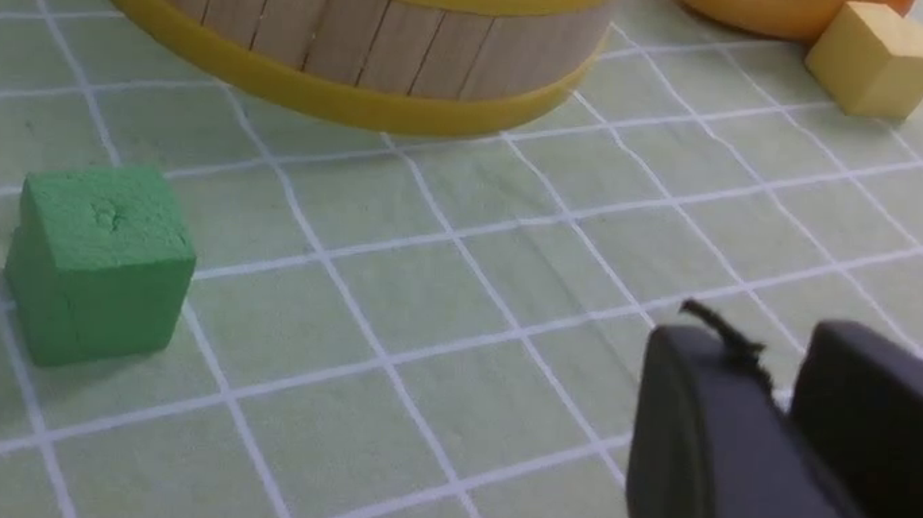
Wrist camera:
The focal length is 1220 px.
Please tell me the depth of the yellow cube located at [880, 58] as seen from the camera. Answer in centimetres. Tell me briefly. The yellow cube located at [880, 58] lies at roughly 48.6 centimetres from the camera.
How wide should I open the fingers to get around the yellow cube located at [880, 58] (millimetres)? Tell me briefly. The real width of the yellow cube located at [880, 58] is roughly 47 millimetres.
